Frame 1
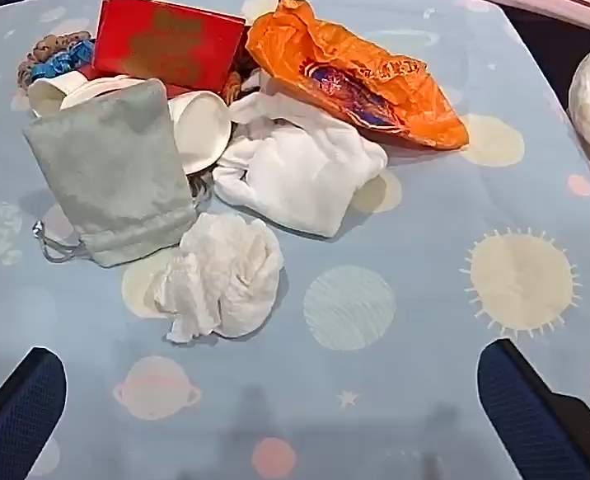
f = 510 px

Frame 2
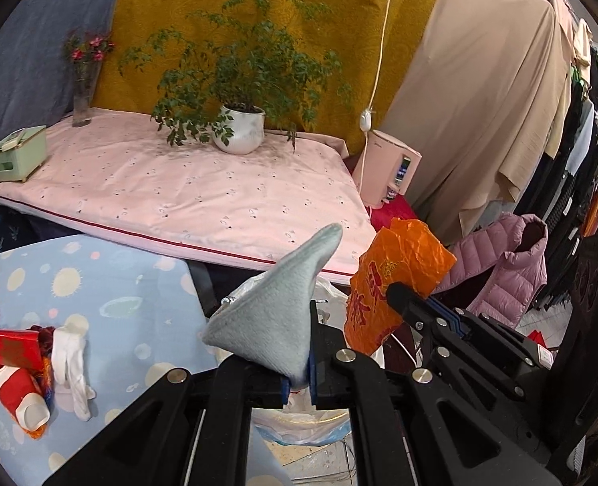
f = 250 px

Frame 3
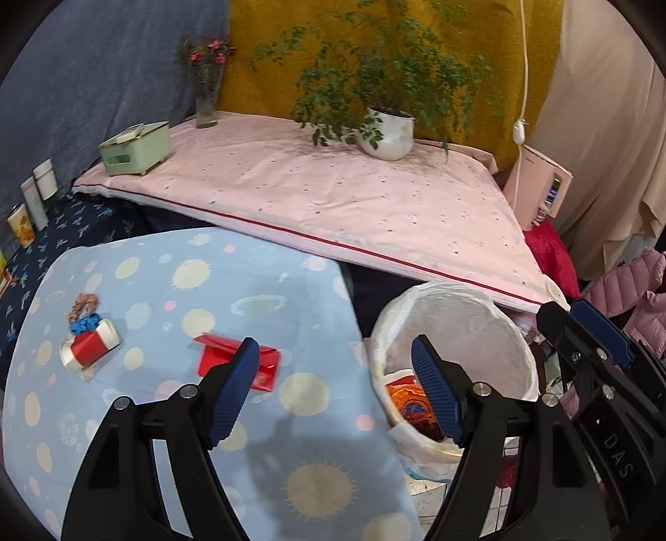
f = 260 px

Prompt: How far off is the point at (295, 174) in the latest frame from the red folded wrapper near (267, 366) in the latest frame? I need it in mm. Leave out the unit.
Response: 424

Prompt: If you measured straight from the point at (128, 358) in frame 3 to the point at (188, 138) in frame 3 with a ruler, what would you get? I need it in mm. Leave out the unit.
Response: 808

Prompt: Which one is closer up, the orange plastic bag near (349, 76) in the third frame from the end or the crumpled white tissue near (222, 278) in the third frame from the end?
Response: crumpled white tissue

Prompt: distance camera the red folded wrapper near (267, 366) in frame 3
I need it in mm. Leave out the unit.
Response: 255

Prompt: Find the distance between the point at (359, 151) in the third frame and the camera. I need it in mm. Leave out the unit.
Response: 693

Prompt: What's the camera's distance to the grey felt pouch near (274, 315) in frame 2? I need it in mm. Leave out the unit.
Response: 85

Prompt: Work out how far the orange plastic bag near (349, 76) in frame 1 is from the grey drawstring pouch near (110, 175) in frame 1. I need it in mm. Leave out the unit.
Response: 159

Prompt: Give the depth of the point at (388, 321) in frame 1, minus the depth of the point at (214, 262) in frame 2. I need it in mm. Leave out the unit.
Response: -150

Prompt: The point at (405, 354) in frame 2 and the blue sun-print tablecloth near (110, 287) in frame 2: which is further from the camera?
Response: point at (405, 354) in frame 2

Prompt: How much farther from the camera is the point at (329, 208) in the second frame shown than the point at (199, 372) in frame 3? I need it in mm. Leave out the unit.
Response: 369

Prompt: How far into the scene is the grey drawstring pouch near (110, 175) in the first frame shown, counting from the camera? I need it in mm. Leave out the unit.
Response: 246

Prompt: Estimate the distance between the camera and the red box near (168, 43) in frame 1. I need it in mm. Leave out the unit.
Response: 302

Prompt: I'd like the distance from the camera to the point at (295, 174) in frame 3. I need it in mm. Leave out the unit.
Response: 537

